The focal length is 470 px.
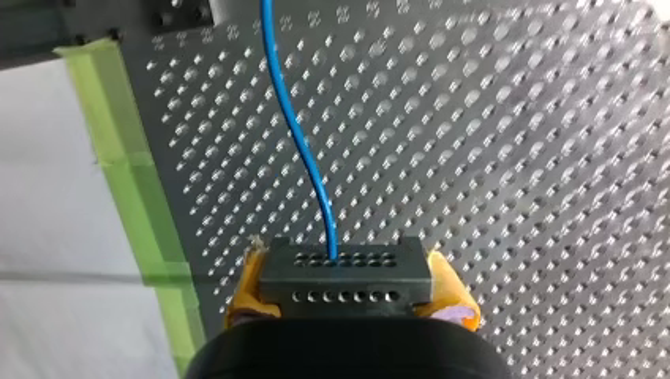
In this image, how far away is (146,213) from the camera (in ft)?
1.36

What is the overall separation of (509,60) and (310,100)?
0.447ft

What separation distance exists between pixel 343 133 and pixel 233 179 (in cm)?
10.0

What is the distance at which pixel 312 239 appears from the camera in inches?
15.32

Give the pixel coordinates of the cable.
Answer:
(305, 149)

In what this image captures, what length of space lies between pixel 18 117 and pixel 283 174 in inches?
9.28

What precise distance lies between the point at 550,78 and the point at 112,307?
1.423 ft

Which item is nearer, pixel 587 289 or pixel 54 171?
pixel 587 289

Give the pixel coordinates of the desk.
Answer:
(512, 158)

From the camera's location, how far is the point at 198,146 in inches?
14.83

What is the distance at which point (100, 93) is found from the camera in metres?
0.38

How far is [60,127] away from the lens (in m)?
0.40

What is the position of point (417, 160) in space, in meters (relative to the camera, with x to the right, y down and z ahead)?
(0.059, -0.031, 0.347)

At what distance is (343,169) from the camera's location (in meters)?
0.36

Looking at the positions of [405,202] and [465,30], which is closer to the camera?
[465,30]

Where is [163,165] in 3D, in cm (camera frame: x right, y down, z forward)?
(-14.2, -3.1, 39.1)

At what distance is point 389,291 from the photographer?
11.2cm

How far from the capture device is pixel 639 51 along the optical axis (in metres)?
0.29

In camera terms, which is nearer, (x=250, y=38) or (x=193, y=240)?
(x=250, y=38)
